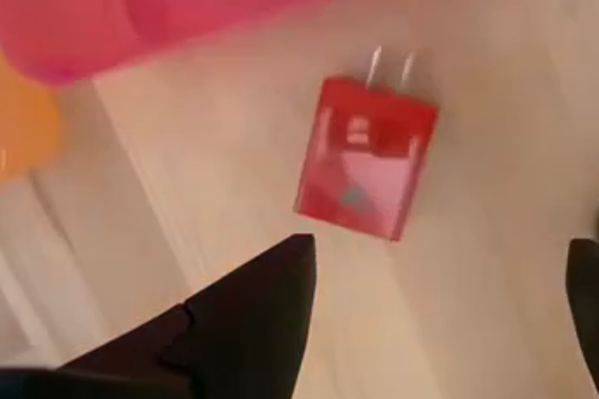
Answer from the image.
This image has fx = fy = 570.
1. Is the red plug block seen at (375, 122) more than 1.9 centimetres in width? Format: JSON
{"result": true}
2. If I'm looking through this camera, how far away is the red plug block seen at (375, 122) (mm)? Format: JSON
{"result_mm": 219}
